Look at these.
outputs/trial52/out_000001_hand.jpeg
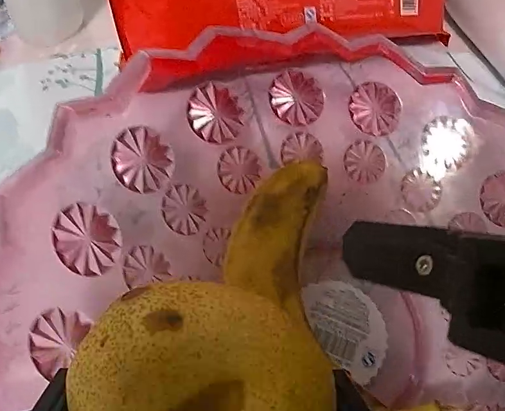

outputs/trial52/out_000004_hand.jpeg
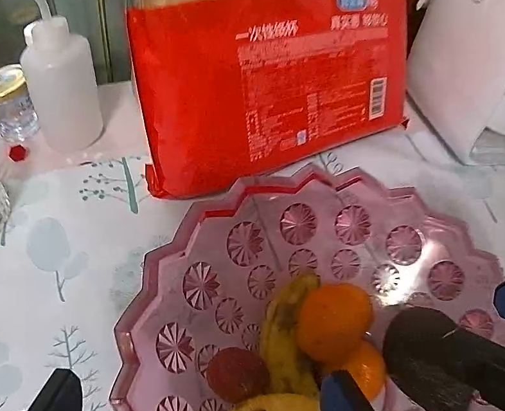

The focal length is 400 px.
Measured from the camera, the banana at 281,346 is twenty-three centimetres away.
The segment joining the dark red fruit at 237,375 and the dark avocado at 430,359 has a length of twelve centimetres.
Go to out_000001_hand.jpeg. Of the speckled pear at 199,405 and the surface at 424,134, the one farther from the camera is the surface at 424,134.
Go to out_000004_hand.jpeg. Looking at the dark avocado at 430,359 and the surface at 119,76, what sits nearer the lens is the dark avocado at 430,359.
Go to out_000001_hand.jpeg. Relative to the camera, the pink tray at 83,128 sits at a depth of fifteen centimetres.
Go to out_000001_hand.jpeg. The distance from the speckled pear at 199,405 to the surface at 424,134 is eighteen centimetres.
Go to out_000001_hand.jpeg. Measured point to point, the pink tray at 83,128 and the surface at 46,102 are thirteen centimetres apart.
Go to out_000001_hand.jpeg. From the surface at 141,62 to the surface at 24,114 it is thirteen centimetres.
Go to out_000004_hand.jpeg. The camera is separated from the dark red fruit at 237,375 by twenty-one centimetres.
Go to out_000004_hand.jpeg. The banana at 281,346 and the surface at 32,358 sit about seventeen centimetres from each other.
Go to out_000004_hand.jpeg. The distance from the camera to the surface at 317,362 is twenty-three centimetres.
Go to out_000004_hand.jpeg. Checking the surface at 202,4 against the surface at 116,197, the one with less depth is the surface at 202,4.
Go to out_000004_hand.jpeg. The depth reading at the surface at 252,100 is twenty-nine centimetres.
